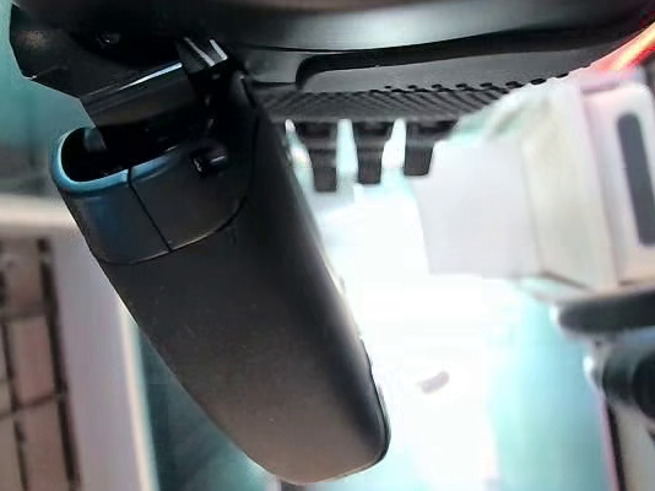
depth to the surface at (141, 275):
63 mm
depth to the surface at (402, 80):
62 mm
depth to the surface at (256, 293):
66 mm
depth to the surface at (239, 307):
67 mm
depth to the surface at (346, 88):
65 mm
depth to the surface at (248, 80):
62 mm
